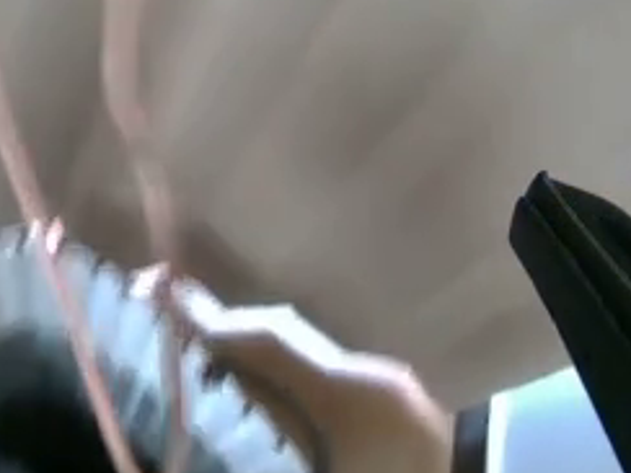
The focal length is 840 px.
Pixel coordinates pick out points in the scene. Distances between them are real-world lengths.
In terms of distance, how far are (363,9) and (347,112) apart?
0.149 meters

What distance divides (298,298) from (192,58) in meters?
0.471

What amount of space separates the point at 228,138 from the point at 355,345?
458 millimetres

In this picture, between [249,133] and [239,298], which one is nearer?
[249,133]

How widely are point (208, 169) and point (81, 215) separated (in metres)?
0.215

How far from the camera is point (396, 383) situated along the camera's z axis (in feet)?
4.227

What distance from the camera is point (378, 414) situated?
4.123 ft

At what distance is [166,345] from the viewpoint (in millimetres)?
757

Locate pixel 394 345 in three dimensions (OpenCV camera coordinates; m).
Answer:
(0.105, 0.153, 1.235)

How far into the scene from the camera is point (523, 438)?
115.2cm

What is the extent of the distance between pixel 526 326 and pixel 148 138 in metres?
0.540

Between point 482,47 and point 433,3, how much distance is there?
59 millimetres

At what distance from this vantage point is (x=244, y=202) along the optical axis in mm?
1005

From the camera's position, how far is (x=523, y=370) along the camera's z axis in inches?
45.56

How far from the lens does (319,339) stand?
1.253m

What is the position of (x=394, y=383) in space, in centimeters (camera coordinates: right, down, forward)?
(11.0, 21.7, 128.8)

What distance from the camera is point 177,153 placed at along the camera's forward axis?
36.30 inches

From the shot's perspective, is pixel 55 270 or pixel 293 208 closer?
pixel 55 270

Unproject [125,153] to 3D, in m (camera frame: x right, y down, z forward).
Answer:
(-0.214, -0.093, 0.925)

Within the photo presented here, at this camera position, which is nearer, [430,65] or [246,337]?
[430,65]

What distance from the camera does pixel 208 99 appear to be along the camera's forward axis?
33.30 inches
